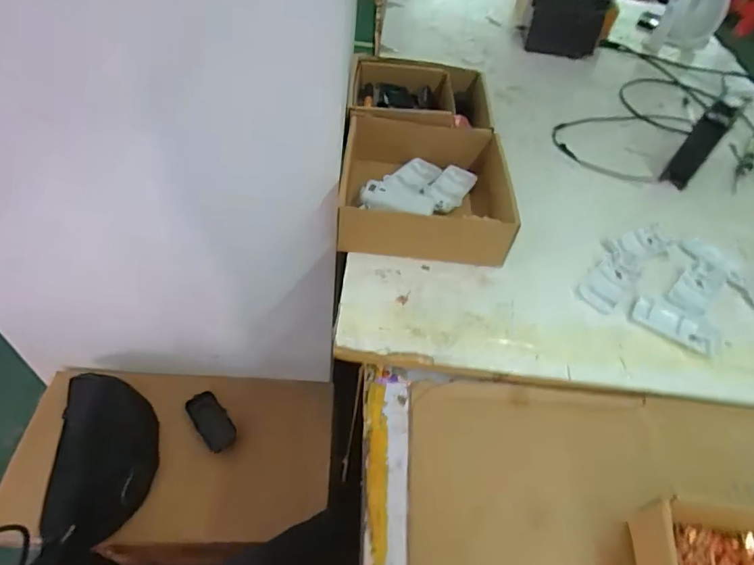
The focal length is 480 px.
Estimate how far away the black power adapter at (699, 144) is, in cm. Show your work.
Endpoints: (729, 104), (669, 182)
Actual size: about 14.5 cm
Apparent size = sqrt((729 - 669)^2 + (182 - 104)^2) = 98 px
Depth = focal length * actual size / apparent size = 480 * 14.5 / 98 = 71.0 cm
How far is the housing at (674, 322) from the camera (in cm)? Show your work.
Endpoints: (633, 303), (720, 345)
Actual size: about 11.0 cm
Apparent size = sqrt((720 - 633)^2 + (345 - 303)^2) = 97 px
Depth = focal length * actual size / apparent size = 480 * 11.0 / 97 = 54.4 cm
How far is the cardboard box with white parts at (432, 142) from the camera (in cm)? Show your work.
Endpoints: (430, 62), (430, 260)
Actual size: about 28.0 cm
Apparent size = 260 - 62 = 198 px
Depth = focal length * actual size / apparent size = 480 * 28.0 / 198 = 67.9 cm
